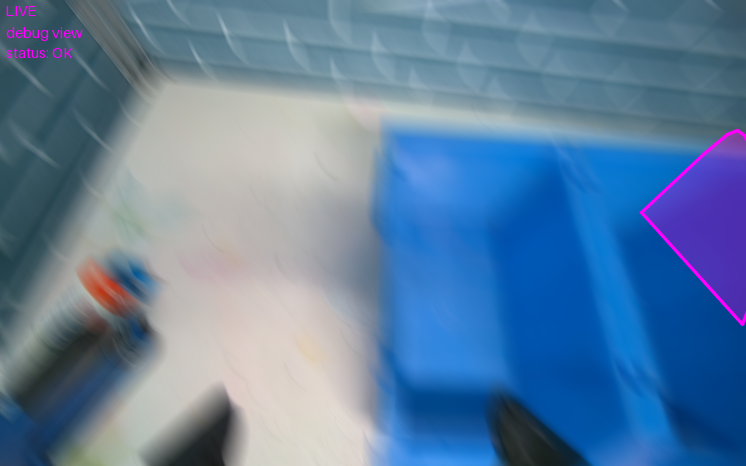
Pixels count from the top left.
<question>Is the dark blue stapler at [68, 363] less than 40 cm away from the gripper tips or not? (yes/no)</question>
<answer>Yes</answer>
